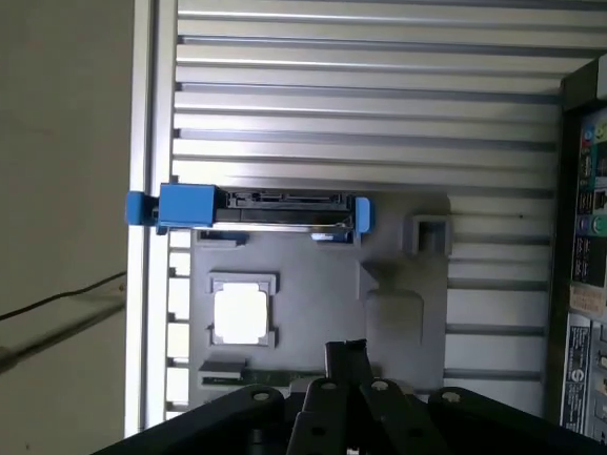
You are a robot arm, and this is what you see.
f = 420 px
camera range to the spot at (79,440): 1.20 m
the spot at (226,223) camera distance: 0.20 m
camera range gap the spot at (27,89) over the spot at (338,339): 0.91 m
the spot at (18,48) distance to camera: 1.27 m
